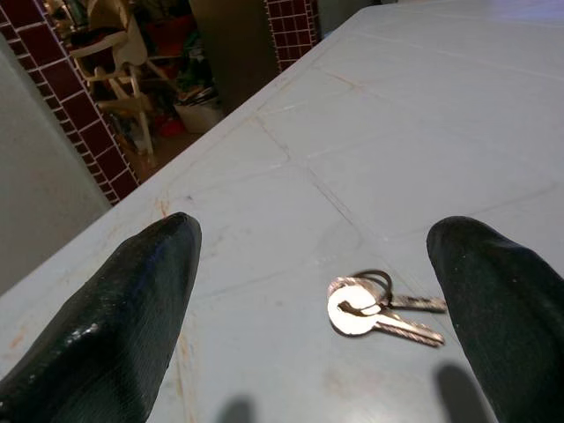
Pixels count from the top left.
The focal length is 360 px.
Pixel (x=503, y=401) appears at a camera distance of 2.8 inches.
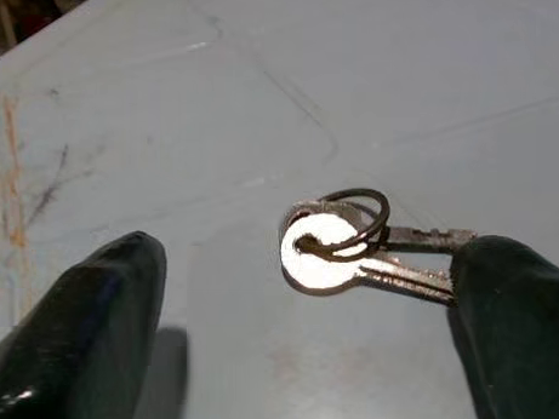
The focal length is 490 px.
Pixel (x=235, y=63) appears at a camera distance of 8.9 inches.
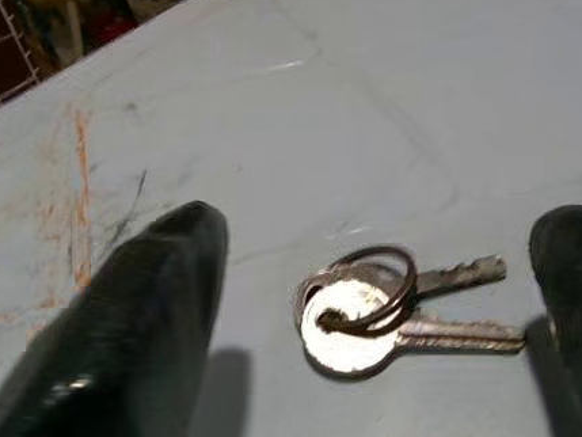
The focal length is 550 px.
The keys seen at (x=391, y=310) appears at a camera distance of 5.1 inches.
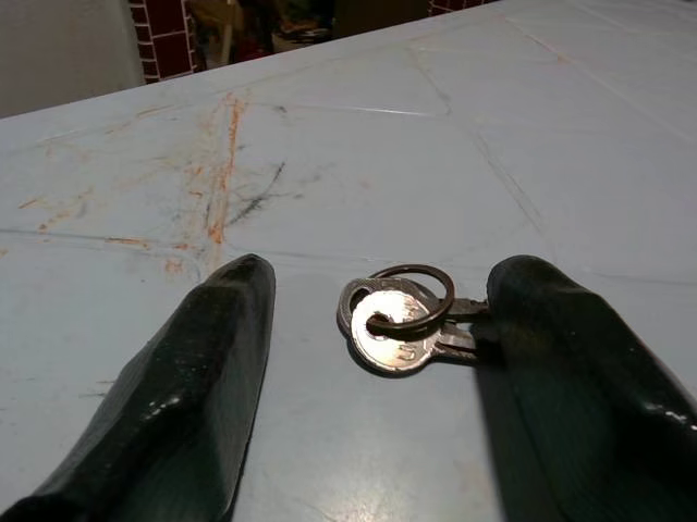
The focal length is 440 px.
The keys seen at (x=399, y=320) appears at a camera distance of 4.4 inches.
